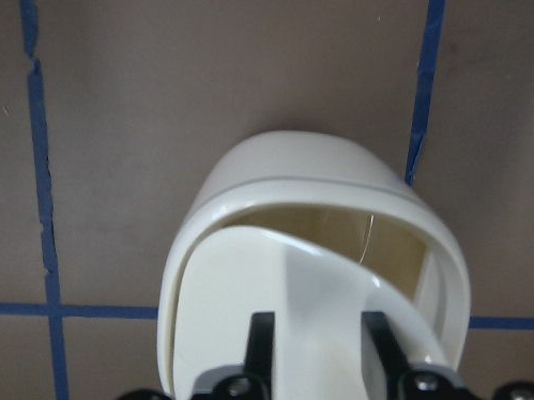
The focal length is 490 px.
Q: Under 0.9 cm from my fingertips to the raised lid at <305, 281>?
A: no
